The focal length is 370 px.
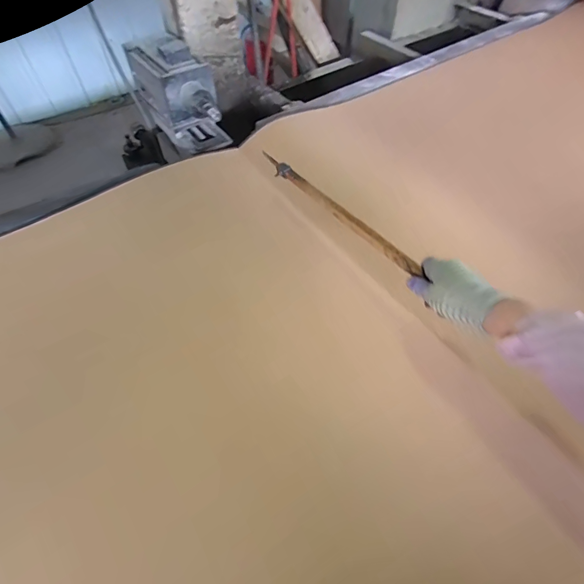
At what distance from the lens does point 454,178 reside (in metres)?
1.189

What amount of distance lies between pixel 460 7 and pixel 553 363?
2.162m

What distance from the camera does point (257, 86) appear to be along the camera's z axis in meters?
1.300

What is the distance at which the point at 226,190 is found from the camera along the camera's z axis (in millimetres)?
777

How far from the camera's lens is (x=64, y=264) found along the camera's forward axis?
0.502m

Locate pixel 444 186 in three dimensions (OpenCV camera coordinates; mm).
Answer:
(497, -344, 1194)

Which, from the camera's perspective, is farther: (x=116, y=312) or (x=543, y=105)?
(x=543, y=105)

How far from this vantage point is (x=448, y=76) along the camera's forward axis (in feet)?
4.397

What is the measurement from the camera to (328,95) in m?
1.278

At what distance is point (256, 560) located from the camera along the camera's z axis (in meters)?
0.460

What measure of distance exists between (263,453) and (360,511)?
166 mm

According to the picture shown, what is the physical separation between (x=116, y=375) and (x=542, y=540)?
0.597 m

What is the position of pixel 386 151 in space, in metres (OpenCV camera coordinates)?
(0.316, -0.469, 1.220)

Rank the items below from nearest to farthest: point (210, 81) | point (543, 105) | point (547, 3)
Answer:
point (210, 81) < point (543, 105) < point (547, 3)

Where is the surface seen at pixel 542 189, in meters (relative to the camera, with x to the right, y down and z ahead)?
(0.694, -0.284, 1.016)

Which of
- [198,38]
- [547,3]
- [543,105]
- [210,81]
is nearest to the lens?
[210,81]

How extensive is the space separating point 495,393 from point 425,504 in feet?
0.666

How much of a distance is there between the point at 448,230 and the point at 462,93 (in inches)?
22.25

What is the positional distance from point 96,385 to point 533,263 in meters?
1.082

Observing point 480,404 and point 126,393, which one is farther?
point 480,404

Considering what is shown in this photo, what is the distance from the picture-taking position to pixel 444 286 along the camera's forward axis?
470 mm

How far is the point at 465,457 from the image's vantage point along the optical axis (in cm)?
54.7

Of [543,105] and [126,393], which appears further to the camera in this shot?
[543,105]
